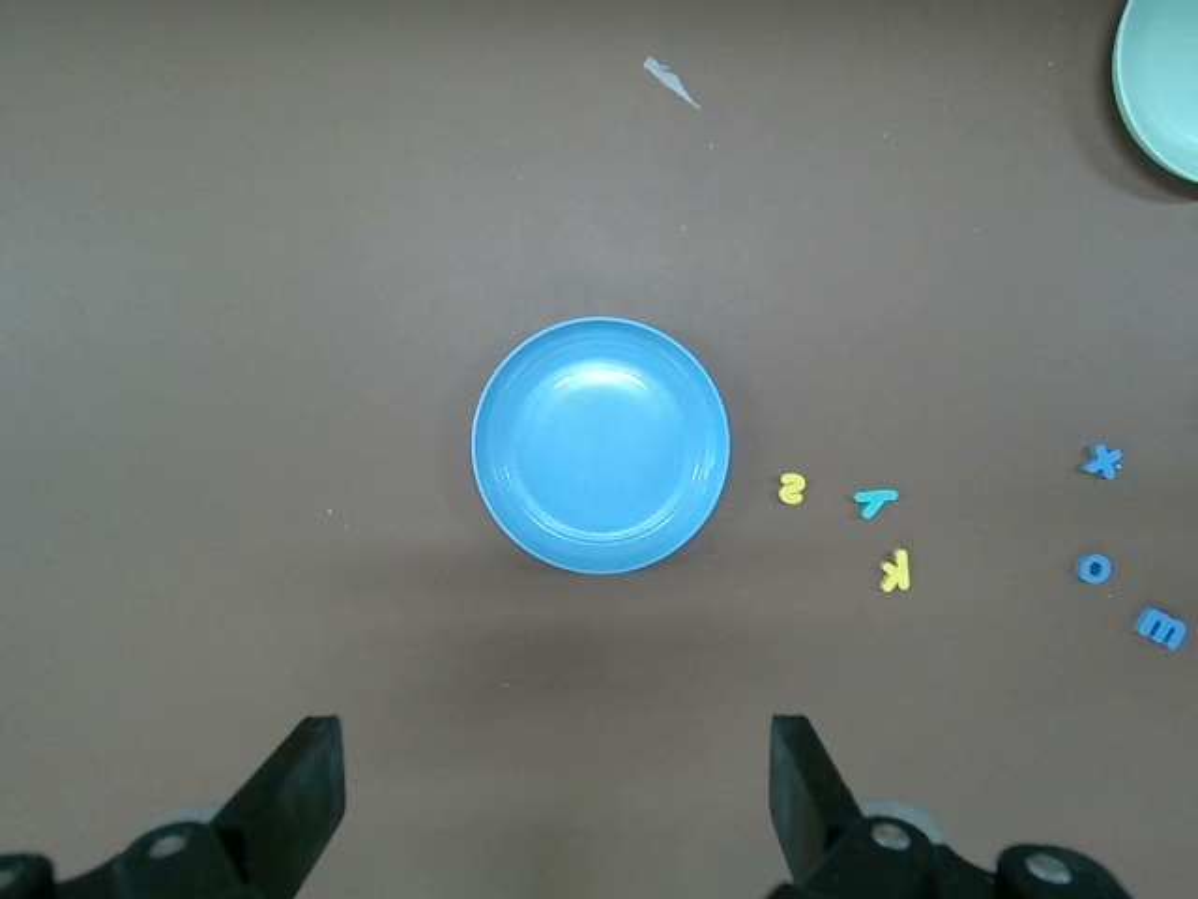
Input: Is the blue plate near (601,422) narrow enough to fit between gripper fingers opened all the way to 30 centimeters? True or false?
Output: true
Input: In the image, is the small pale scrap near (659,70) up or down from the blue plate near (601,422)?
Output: up
